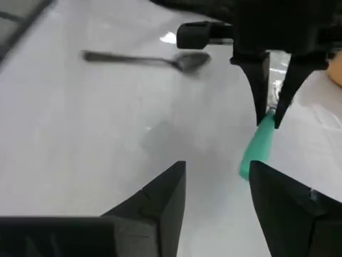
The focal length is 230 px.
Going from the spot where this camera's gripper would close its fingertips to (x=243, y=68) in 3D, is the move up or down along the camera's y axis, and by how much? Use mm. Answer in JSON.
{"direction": "up", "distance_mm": 72}

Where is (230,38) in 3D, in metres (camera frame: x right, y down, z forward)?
(0.051, -0.076, 0.193)

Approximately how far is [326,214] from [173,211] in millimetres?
44

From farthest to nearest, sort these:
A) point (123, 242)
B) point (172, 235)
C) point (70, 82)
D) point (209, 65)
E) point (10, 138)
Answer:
point (209, 65)
point (70, 82)
point (10, 138)
point (172, 235)
point (123, 242)

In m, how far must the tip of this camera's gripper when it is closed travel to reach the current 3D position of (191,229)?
0.106

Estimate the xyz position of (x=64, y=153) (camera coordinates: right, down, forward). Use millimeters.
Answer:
(-91, 21, 208)

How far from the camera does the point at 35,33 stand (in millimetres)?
302

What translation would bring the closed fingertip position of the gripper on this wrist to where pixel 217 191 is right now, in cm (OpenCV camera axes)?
(2.4, 4.2, 11.4)

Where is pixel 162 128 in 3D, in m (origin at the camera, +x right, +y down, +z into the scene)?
(-0.008, 0.000, 0.256)

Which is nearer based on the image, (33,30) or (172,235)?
(172,235)

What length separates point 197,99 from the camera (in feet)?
0.996

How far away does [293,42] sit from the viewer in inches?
4.88

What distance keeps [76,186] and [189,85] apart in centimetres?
19.3

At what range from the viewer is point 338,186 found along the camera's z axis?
26.8cm

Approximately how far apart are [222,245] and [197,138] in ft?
0.368

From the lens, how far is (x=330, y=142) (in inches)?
12.75

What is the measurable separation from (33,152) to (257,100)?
200 millimetres

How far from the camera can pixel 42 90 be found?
24.6 centimetres

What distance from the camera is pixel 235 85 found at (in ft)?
1.151

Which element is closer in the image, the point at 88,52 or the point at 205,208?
the point at 205,208

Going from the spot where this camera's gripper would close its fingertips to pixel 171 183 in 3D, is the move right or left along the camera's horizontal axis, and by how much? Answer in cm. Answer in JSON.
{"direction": "left", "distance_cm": 2.2}

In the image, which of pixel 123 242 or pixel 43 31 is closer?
pixel 123 242

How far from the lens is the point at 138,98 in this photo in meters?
0.276

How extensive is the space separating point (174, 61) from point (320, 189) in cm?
25.9

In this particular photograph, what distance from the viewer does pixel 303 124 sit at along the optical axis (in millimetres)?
334

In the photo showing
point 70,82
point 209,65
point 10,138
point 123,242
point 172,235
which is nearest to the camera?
point 123,242

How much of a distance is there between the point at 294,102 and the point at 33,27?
392 millimetres
